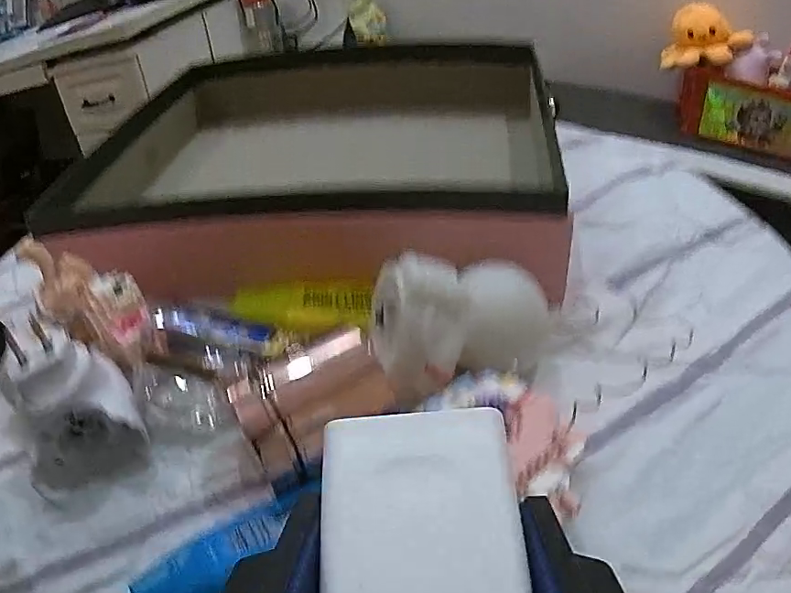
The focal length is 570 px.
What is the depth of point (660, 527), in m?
0.17
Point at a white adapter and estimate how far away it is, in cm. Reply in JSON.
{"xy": [422, 562], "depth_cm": 9.3}
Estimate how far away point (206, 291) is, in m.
0.27
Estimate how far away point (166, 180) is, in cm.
36.1
